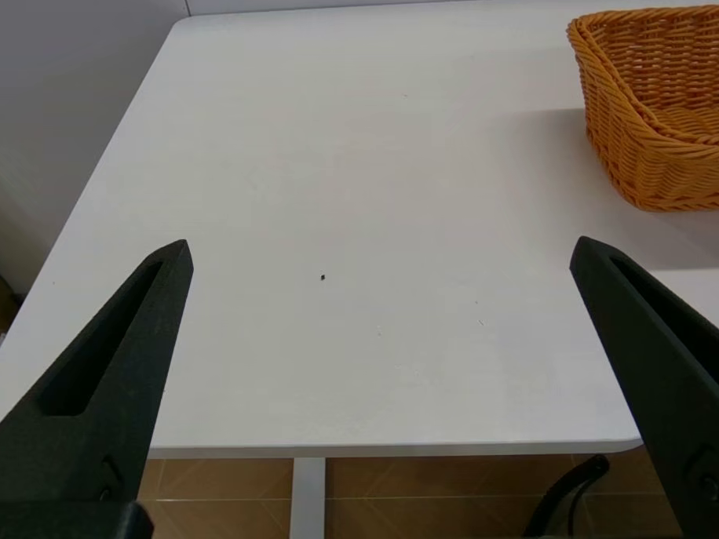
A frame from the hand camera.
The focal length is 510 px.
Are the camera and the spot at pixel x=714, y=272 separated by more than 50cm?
no
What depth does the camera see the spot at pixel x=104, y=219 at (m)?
0.422m
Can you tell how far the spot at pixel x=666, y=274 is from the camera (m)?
0.358m
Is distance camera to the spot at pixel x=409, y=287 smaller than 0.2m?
no
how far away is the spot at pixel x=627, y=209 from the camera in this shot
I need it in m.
0.403m
